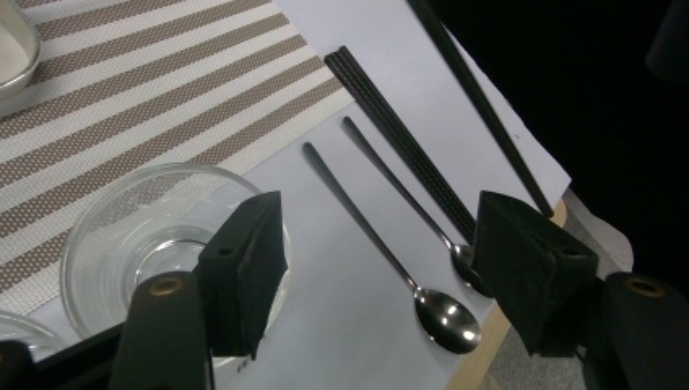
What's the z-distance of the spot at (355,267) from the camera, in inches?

In camera coordinates, the spot at (355,267) has a depth of 9.6 inches.

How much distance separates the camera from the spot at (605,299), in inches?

From the lens, the spot at (605,299) is about 2.5 inches away.

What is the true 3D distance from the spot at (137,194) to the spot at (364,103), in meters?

The segment joining the spot at (137,194) and the spot at (364,103) has a length of 0.202 meters.

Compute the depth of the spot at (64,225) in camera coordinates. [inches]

The z-distance from the camera to the spot at (64,225) is 7.0 inches.

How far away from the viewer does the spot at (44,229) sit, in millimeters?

The spot at (44,229) lies at roughly 175 millimeters from the camera.

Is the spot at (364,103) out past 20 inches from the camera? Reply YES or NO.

NO

